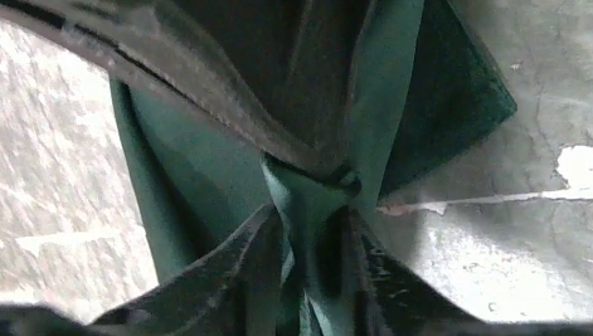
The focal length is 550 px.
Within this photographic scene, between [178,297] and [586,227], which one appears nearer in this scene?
[178,297]

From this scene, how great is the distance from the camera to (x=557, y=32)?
125mm

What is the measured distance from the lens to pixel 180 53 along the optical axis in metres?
0.069

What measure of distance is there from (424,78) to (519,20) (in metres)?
0.028

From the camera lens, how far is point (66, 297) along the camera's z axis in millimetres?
303

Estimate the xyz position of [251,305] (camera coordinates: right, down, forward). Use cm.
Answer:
(-0.7, 2.0, 8.3)

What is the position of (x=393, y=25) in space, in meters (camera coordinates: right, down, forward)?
(0.024, -0.034, 0.129)

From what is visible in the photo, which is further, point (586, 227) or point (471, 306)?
point (471, 306)

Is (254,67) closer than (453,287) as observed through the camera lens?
Yes

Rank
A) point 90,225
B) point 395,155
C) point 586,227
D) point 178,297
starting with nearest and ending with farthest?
point 178,297 < point 586,227 < point 395,155 < point 90,225

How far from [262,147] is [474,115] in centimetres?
6.2

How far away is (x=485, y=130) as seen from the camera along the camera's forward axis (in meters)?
0.138

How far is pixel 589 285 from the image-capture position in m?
0.135

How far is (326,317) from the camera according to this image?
0.539ft

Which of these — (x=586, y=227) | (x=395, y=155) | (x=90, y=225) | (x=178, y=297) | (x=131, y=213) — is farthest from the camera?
(x=90, y=225)

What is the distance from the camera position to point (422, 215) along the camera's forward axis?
0.523 ft

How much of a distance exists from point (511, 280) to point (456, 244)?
0.018 metres

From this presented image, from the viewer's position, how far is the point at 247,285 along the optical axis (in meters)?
0.092

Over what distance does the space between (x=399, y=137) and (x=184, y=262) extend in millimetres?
96

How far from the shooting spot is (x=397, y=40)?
0.132m

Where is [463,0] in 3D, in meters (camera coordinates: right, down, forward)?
(0.043, -0.043, 0.136)

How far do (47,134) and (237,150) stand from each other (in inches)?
5.19

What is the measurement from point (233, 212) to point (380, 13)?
0.095 metres
